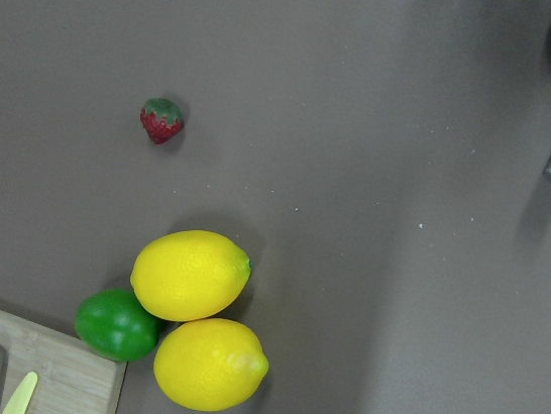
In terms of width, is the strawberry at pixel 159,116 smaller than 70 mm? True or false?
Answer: True
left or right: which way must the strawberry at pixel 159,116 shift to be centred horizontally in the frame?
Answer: Right
